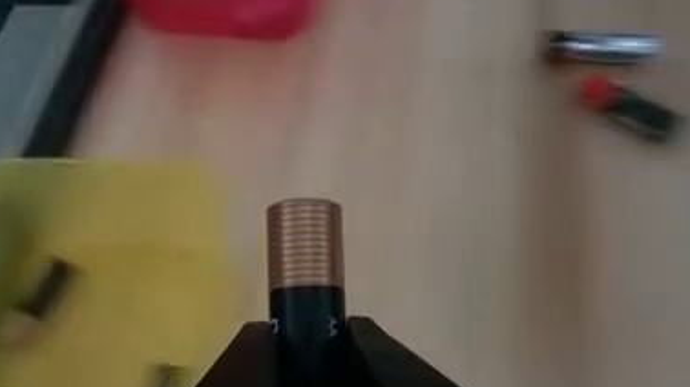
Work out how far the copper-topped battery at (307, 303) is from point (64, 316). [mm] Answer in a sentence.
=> The estimated distance from point (64, 316) to the copper-topped battery at (307, 303) is 216 mm.
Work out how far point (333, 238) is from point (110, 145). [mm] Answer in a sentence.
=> The estimated distance from point (110, 145) to point (333, 238) is 254 mm.
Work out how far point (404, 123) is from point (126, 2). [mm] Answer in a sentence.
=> The estimated distance from point (126, 2) to point (404, 123) is 201 mm.
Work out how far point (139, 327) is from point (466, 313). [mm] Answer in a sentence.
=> The estimated distance from point (466, 313) to point (139, 327) is 147 mm.
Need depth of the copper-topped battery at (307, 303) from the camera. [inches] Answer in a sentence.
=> The copper-topped battery at (307, 303) is at a depth of 3.8 in.
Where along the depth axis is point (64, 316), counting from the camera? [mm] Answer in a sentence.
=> The camera is separated from point (64, 316) by 265 mm.
